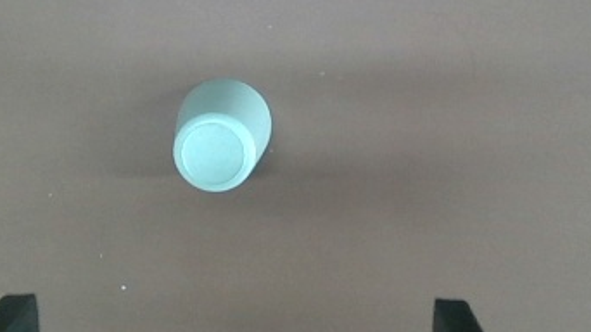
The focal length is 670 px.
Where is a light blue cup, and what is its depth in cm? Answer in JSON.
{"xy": [223, 125], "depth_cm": 45.2}
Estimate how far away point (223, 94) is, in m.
0.50
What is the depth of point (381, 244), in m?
0.56
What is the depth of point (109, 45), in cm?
52.9
